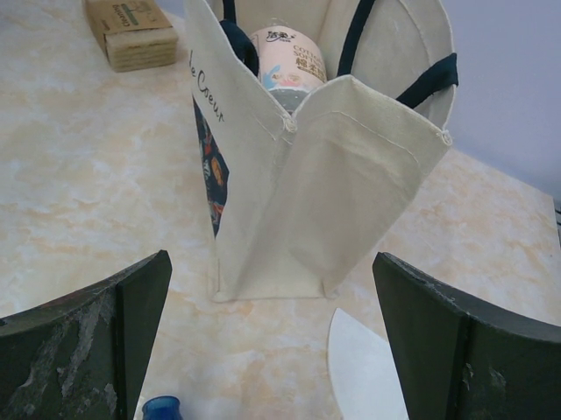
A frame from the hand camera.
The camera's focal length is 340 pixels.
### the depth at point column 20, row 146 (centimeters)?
Roughly 40.2cm.

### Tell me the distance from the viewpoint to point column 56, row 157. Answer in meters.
Roughly 0.406m.

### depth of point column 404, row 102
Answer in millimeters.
Estimated at 263mm.

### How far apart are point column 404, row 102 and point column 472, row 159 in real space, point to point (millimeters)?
I'd say 433mm.

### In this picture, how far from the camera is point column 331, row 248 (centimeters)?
It's 33.4cm away.

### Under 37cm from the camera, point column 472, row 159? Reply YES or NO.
NO

